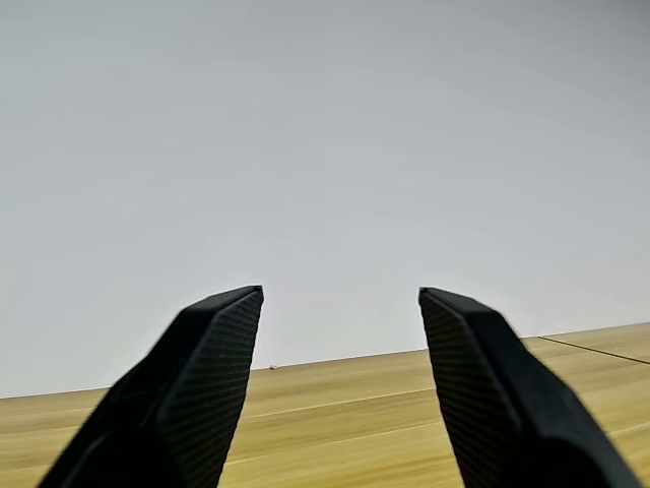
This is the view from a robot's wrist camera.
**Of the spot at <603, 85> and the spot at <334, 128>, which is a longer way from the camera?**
spot at <603, 85>

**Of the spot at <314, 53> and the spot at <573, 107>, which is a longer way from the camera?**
spot at <573, 107>

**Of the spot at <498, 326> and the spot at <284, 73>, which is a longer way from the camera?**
spot at <284, 73>

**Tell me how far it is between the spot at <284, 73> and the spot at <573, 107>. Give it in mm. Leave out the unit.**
843

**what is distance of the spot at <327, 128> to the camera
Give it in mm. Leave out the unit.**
784

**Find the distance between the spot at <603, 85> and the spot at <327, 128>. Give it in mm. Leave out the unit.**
861

